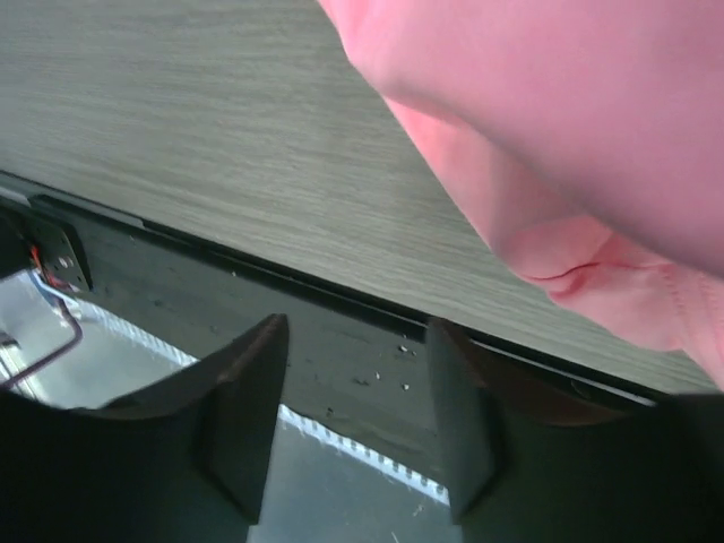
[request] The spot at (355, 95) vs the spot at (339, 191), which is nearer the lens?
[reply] The spot at (355, 95).
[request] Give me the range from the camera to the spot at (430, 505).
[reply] About 291 mm.
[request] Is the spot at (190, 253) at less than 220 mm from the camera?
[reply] no
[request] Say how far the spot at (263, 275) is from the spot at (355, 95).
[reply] Just about 134 mm.
